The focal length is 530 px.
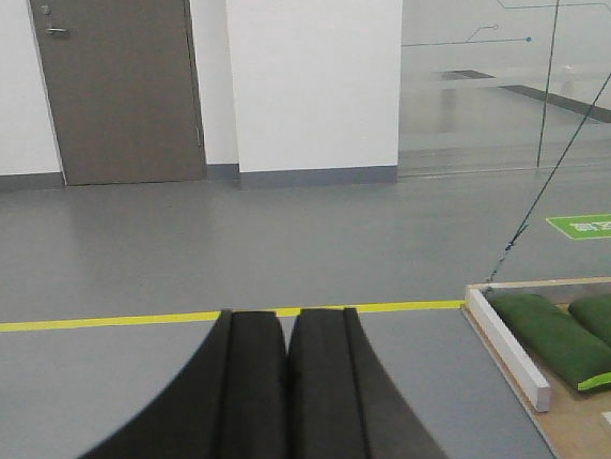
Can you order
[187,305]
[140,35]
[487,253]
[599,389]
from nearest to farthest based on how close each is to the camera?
[599,389] → [187,305] → [487,253] → [140,35]

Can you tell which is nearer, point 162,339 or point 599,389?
point 599,389

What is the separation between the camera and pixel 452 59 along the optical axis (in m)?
3.098

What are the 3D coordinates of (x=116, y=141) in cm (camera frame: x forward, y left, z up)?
(330.3, 119.6, 55.6)

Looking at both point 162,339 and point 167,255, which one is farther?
point 167,255

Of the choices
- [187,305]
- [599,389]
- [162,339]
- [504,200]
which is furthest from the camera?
[504,200]

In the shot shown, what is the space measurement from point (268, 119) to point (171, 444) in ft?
10.057

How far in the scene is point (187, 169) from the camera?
3.390m

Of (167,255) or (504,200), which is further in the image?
(504,200)

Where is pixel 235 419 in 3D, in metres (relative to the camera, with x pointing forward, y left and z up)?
(0.090, 0.012, -0.032)

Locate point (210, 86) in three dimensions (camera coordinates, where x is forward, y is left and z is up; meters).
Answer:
(3.202, 0.582, 0.879)

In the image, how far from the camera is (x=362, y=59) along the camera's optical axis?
2965 millimetres

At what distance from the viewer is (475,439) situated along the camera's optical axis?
52.35 inches

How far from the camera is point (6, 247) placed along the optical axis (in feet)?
8.256

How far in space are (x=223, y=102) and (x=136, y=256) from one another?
50.50 inches

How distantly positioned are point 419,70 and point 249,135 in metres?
1.067

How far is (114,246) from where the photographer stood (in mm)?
2485

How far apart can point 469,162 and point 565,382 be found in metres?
2.067

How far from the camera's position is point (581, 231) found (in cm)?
247.6

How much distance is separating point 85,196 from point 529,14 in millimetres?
2817

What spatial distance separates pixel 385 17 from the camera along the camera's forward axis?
2888 mm

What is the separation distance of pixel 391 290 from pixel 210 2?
2043 millimetres

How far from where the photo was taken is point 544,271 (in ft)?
7.018
